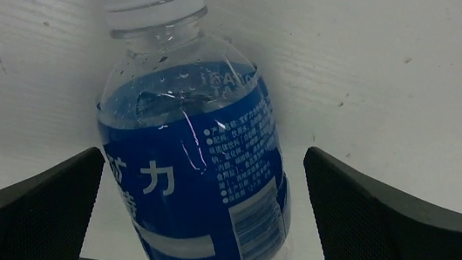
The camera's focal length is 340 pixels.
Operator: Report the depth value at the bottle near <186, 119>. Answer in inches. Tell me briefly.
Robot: About 4.1 inches.
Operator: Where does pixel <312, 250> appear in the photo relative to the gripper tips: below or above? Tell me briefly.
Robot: In the photo, pixel <312, 250> is below the gripper tips.
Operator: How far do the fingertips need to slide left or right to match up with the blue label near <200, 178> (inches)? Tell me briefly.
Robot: Around 0.1 inches to the right.
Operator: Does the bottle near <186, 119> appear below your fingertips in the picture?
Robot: No.
